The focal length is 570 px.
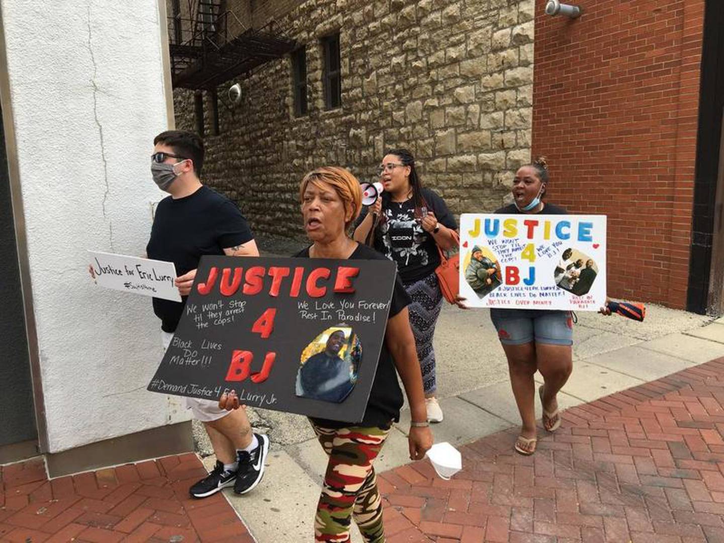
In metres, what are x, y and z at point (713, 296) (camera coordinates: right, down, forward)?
(3.75, 0.27, 6.04)

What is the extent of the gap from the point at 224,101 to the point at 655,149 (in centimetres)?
1171

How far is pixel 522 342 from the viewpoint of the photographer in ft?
10.9

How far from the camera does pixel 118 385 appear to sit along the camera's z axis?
3264mm

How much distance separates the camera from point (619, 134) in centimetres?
647

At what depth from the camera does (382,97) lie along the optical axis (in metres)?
9.66

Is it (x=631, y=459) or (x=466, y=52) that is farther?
(x=466, y=52)

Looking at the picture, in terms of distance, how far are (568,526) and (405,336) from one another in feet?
4.81

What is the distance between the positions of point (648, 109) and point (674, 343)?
258cm

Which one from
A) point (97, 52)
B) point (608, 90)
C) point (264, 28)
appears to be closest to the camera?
point (97, 52)

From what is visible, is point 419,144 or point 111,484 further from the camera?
point 419,144

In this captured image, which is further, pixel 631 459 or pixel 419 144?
pixel 419 144

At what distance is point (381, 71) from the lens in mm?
9602

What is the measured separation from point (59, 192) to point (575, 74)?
5953 millimetres

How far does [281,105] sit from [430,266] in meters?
10.2

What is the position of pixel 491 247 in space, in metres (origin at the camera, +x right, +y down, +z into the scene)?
(0.77, -0.14, 3.39)

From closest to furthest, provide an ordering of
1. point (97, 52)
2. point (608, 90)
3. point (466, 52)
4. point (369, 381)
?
point (369, 381)
point (97, 52)
point (608, 90)
point (466, 52)

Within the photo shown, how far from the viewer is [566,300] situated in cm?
324

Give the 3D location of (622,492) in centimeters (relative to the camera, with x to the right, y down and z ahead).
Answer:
(138, 117, 300)

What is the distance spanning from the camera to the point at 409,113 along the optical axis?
9.05 metres

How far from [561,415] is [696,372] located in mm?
1531

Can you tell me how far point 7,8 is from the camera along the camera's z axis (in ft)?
9.08

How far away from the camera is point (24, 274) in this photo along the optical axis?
9.77ft
